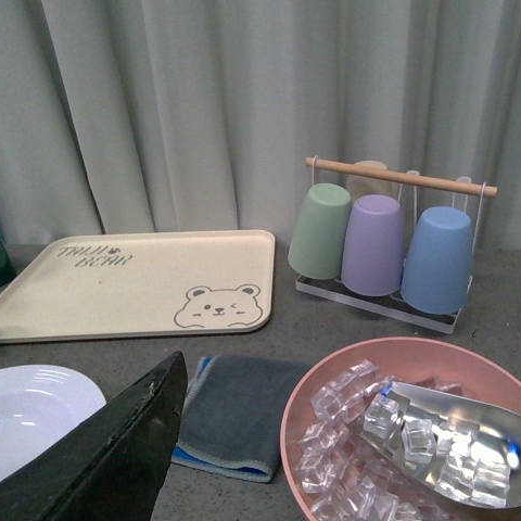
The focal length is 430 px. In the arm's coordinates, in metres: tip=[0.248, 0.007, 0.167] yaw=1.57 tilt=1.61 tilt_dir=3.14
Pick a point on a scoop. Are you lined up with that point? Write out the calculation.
Scoop: at (506, 433)
Going straight down, the gripper lands: below the picture
Gap right in the picture ≈ 0.118 m
Gap up in the picture ≈ 0.136 m
Picture right, in the arm's axes = (cos(yaw), sin(yaw)) = (cos(1.57), sin(1.57)) = (0.001, 1.000)
Picture up, in the arm's axes = (-sin(yaw), cos(yaw)) = (-1.000, 0.001)
Move = gap right · picture right + gap up · picture up = 0.118 · (0.001, 1.000) + 0.136 · (-1.000, 0.001) = (-0.136, 0.118) m
Target = tip + move = (0.248, 0.007) + (-0.136, 0.118) = (0.112, 0.125) m
Distance to move = √((-0.136)² + 0.118²) = 0.180 m
Lined up (within 0.02 m)? 0.180 ≥ 0.02, so no
